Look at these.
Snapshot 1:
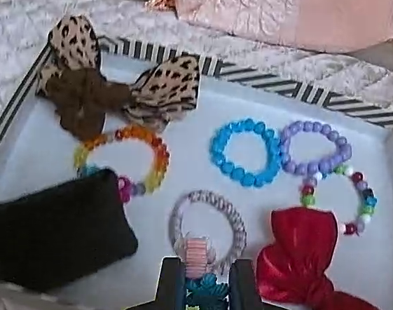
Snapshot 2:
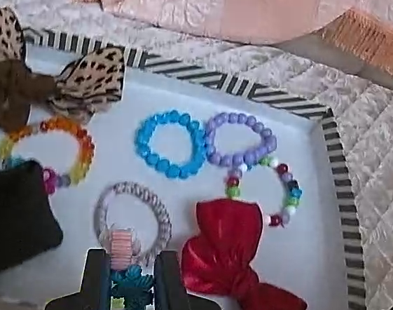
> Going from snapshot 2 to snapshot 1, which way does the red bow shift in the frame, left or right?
right
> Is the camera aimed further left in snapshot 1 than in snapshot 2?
yes
